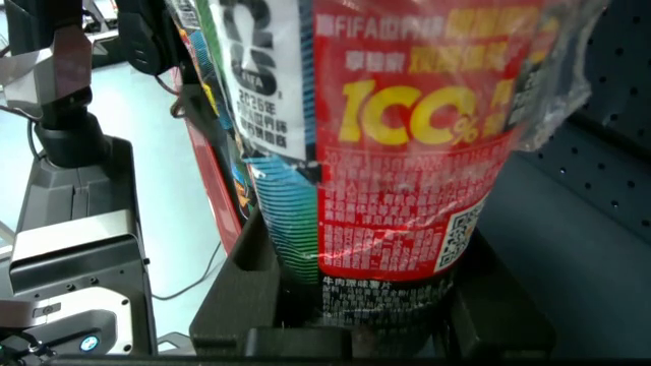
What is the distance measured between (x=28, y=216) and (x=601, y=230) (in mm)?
701

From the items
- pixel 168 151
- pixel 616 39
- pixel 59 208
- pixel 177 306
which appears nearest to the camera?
pixel 616 39

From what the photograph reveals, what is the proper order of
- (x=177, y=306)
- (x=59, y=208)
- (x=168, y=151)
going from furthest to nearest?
(x=168, y=151) > (x=177, y=306) > (x=59, y=208)

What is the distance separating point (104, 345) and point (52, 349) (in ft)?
0.183

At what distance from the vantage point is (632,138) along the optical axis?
0.271m

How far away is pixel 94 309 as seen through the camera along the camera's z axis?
404 millimetres

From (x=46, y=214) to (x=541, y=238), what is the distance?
63.3 centimetres

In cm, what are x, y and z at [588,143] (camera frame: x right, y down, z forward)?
(24.0, -3.5, 30.0)

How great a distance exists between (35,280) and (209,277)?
0.896 m

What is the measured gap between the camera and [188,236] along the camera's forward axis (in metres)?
1.426

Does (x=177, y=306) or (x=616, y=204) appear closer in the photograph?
(x=616, y=204)

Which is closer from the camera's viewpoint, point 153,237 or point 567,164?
point 567,164

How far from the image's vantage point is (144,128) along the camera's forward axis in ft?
6.539

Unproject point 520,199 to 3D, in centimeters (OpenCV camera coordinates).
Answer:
(19.3, 1.7, 32.7)

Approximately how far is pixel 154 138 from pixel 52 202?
155.7 centimetres

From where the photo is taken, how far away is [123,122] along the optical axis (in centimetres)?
206.4

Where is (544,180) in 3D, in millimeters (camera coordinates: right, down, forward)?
(224, -2, 336)

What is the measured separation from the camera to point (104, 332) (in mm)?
392

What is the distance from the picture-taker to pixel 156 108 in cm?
214.0

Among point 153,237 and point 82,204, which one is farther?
point 153,237

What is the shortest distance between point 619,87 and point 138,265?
0.581 meters

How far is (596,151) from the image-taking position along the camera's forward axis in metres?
0.295

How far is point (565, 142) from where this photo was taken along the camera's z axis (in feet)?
1.041
